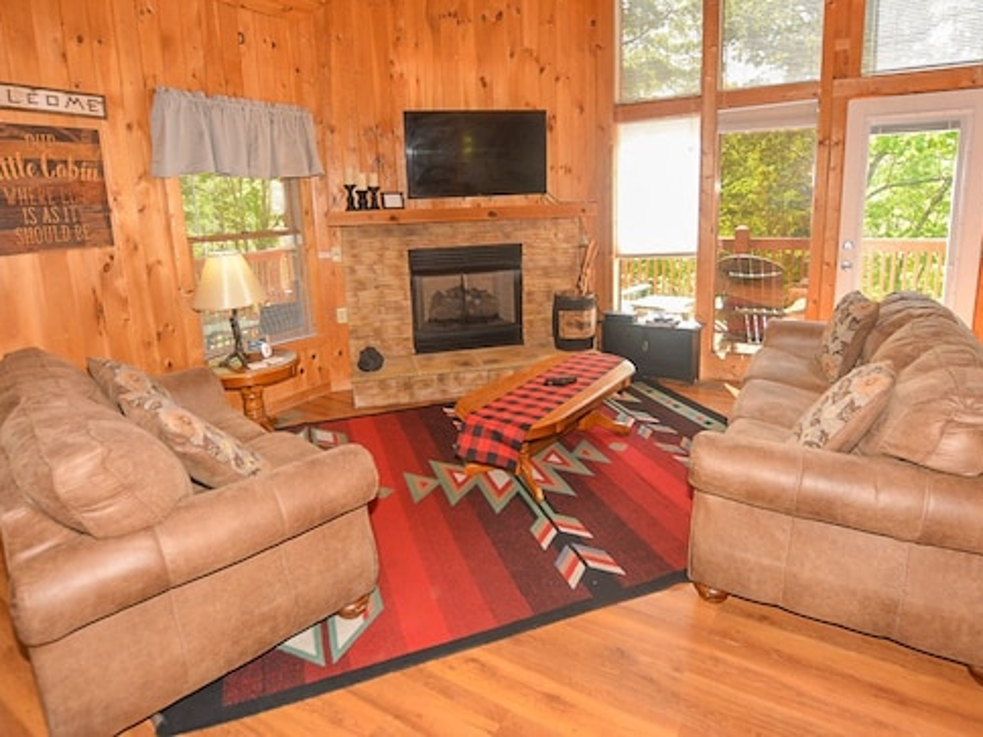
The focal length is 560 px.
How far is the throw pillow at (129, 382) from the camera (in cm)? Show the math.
Edges: (87, 368), (171, 396)
Actual size ≈ 33.8 cm
Size in pixels = √((171 − 87)² + (396 − 368)²) = 89 px
Depth = focal length × actual size / size in pixels = 560 × 33.8 / 89 = 212.7 cm
